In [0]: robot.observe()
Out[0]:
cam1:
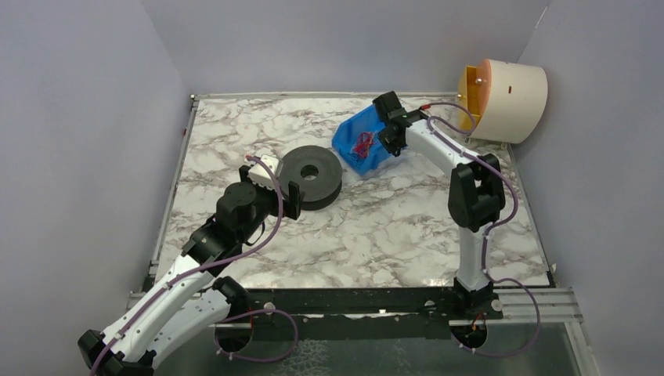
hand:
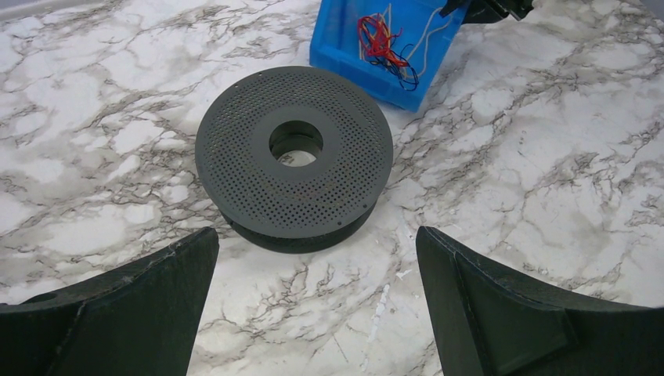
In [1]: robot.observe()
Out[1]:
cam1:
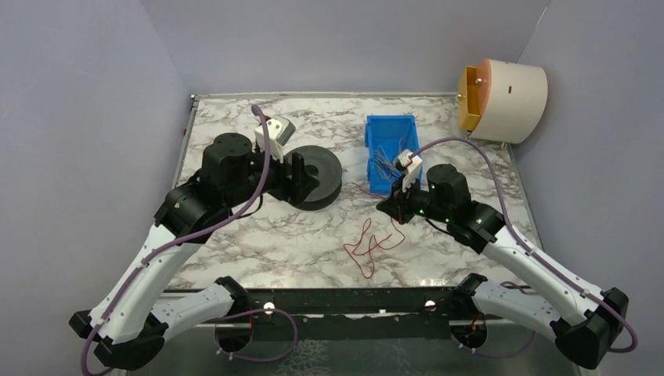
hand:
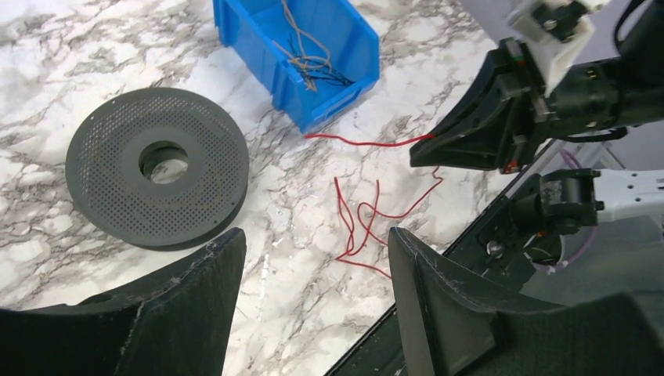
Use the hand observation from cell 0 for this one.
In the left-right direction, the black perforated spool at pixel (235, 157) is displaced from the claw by 9.0 centimetres left.
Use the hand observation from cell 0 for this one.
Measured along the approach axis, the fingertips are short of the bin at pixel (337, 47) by 33.9 centimetres.
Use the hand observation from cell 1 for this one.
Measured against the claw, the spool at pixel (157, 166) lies left.
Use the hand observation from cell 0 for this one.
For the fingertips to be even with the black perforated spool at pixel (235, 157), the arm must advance 16.0 centimetres.
